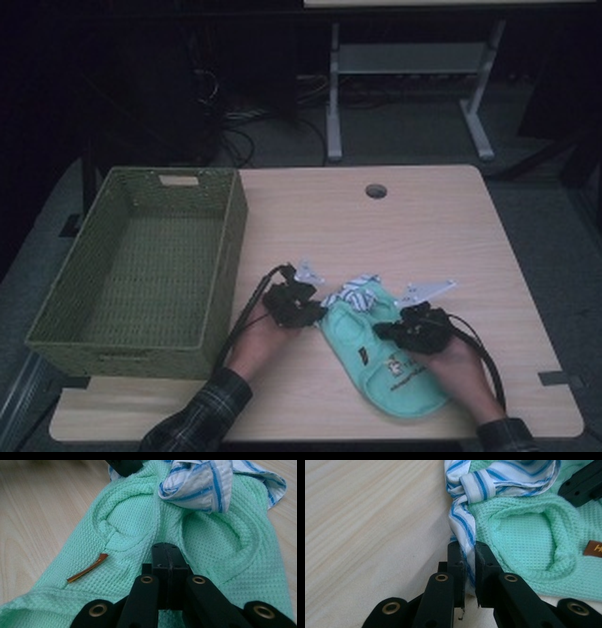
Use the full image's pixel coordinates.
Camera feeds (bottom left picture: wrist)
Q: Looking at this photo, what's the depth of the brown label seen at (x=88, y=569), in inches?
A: ~3.7 in
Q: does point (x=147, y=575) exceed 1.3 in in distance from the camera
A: Yes
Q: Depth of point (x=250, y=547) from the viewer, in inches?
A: ~3.5 in
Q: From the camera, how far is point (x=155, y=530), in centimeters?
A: ~10.0 cm
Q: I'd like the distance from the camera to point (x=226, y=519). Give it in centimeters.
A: ~9.8 cm
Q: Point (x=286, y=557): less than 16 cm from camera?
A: Yes
